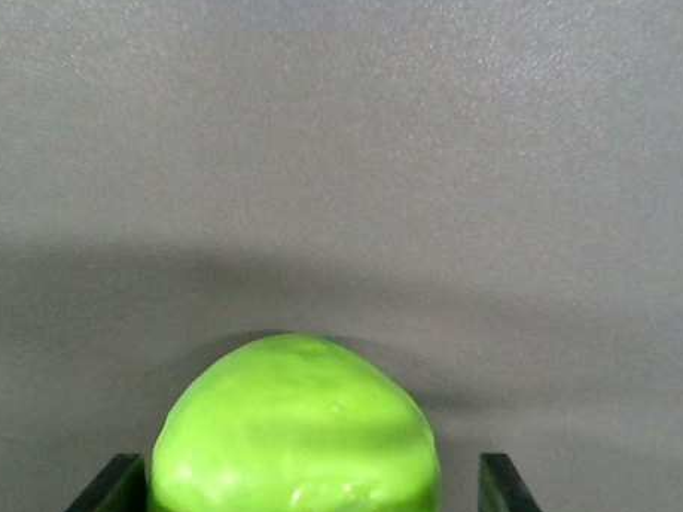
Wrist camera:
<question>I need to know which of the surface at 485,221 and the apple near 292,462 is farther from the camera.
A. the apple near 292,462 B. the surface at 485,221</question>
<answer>B</answer>
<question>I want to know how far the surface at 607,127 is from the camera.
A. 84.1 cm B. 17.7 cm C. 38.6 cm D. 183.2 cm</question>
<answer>B</answer>
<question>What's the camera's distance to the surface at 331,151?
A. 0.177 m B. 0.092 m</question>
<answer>A</answer>
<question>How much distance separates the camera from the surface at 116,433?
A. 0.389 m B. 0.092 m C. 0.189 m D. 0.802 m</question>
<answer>C</answer>
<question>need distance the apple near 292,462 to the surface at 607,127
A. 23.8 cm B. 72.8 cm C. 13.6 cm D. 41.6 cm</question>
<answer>C</answer>
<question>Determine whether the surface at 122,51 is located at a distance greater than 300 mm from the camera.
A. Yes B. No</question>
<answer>B</answer>
